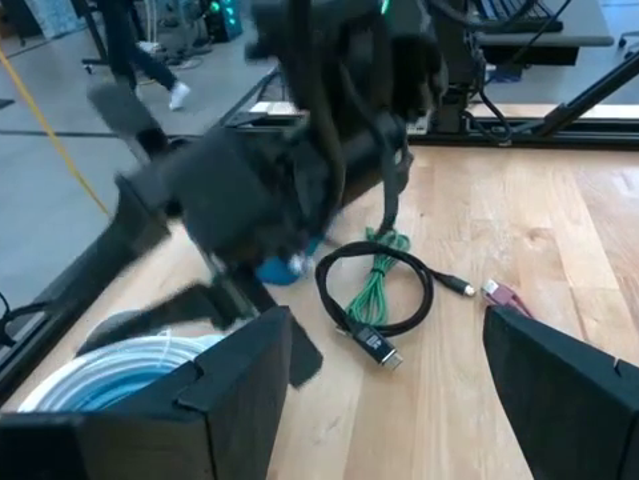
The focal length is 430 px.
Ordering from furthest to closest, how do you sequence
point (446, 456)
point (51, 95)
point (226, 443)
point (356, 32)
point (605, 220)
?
point (51, 95) → point (605, 220) → point (446, 456) → point (356, 32) → point (226, 443)

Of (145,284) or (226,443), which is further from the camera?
(145,284)

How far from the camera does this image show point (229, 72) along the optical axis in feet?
12.685

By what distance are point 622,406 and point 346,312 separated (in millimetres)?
348

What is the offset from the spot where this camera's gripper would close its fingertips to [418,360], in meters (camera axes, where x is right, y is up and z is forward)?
(0.068, -0.083, 0.255)

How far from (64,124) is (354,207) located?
11.174ft

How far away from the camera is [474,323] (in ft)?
1.272

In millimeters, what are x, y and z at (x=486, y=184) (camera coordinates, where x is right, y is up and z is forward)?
(224, 74, 565)

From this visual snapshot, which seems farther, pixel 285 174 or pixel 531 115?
pixel 531 115

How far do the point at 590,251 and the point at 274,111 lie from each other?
1.945ft

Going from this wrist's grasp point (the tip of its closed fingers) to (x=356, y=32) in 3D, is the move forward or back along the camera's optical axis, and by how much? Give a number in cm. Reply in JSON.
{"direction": "forward", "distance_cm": 7.5}

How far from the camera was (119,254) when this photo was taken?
0.224 metres

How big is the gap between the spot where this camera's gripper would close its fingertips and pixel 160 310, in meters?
0.152

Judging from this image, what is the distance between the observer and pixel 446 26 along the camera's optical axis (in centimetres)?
55.5

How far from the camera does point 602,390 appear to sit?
0.062 meters

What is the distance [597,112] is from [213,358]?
32.11 inches

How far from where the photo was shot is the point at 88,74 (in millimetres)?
4234

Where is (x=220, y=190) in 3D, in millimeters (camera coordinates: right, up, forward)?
(-41, 21, 183)

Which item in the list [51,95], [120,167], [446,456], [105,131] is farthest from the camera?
[51,95]

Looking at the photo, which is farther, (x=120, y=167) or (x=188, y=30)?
(x=188, y=30)

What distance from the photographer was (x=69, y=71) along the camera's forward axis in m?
4.367

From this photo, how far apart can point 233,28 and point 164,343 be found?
498.5 centimetres

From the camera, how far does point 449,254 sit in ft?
1.527

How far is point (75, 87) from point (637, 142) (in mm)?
4422

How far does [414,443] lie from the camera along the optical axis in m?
0.308

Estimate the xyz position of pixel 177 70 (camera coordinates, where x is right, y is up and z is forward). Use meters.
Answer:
(-1.317, 1.583, 4.108)

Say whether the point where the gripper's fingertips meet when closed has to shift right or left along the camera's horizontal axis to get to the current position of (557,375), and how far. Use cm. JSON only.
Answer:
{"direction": "right", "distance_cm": 2.5}
